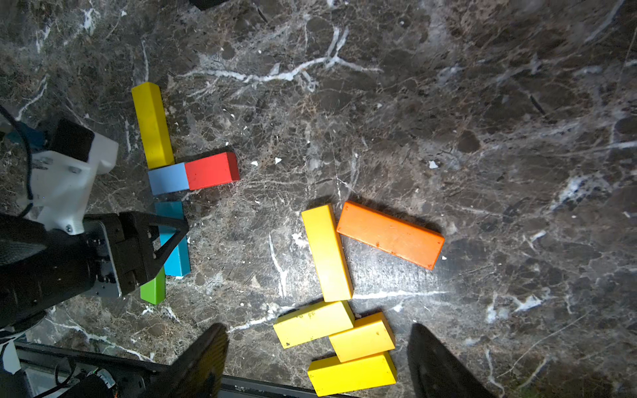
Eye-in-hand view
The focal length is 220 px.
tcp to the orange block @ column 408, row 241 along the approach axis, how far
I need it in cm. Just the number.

9.7

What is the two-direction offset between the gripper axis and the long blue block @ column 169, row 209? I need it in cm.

left by 18.4, down by 4.2

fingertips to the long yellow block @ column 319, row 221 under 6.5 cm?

no

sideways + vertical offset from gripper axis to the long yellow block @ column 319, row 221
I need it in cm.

right by 0.2, down by 2.3

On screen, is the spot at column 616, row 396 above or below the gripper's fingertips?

below

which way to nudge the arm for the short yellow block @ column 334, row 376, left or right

right

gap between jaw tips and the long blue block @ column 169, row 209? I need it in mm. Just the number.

261

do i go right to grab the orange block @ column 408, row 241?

yes

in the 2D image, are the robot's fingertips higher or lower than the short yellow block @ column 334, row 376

higher

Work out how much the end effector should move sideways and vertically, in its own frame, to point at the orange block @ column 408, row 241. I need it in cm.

right by 7.9, down by 2.6

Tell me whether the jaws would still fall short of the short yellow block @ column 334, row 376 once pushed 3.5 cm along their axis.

yes

